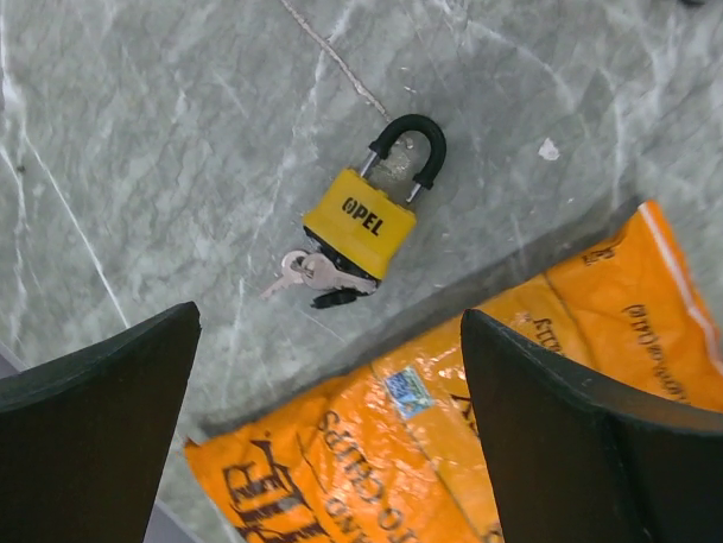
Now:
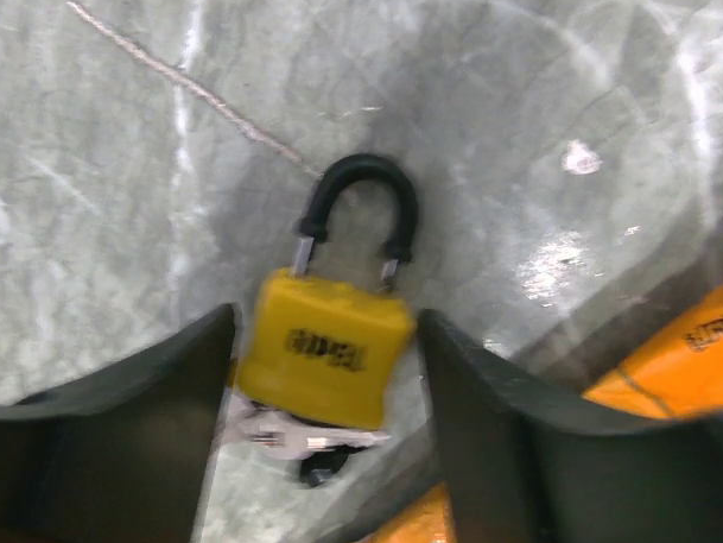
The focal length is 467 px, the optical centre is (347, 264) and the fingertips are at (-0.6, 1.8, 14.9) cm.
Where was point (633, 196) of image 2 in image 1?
[574, 180]
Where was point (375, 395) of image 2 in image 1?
[385, 257]
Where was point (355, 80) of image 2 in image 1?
[430, 73]
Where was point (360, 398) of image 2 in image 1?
[375, 254]
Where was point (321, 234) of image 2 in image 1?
[383, 155]
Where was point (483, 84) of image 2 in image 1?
[503, 93]
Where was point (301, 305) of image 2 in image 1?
[359, 184]
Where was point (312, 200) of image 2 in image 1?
[382, 132]
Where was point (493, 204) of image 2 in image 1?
[492, 166]
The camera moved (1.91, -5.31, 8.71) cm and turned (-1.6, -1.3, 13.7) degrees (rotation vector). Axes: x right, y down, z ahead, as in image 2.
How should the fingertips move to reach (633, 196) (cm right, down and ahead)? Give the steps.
Same point in image 1: (574, 180)
Lens distortion: small
Corrected for the turn = (574, 180) rotated by (1.6, 1.3, -13.7) degrees = (560, 112)
Shift in y = 112 − 196 = -84 px
Pixels from centre = 112 − 264 = -152 px
Depth = (focal length × move down − pixels from centre × move ahead) / shift = (467 × (-5.31) − (-152) × 8.71) / (-84) = (-2479.77 − (-1323.92)) / (-84) = -1155.85 / (-84) = 13.8 cm
Right of the camera = (x − centre x) × depth / focal length = (633 − 347) × 13.8 / 467 = 8.5 cm
Down from the camera = (y − centre y) × depth / focal length = (196 − 264) × 13.8 / 467 = -2.0 cm
From the fingertips = (right, down, depth) − fingertips = (8.5, -2.0, 13.8) − (-0.6, 1.8, 14.9) = (9.1, -3.8, -1.1) cm
Between the fingers? no
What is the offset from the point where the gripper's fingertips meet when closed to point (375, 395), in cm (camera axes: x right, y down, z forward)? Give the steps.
Same point in image 1: (385, 257)
Lens distortion: small
Corrected for the turn = (385, 257) rotated by (1.6, 1.3, -13.7) degrees = (391, 234)
Shift in y = 234 − 395 = -161 px
Pixels from centre = 234 − 264 = -30 px
Depth = (focal length × move down − pixels from centre × move ahead) / shift = (467 × (-5.31) − (-30) × 8.71) / (-161) = (-2479.77 − (-261.3)) / (-161) = -2218.47 / (-161) = 13.8 cm
Right of the camera = (x − centre x) × depth / focal length = (375 − 347) × 13.8 / 467 = 0.8 cm
Down from the camera = (y − centre y) × depth / focal length = (395 − 264) × 13.8 / 467 = 3.9 cm
From the fingertips = (right, down, depth) − fingertips = (0.8, 3.9, 13.8) − (-0.6, 1.8, 14.9) = (1.4, 2.1, -1.1) cm
Between the fingers? yes
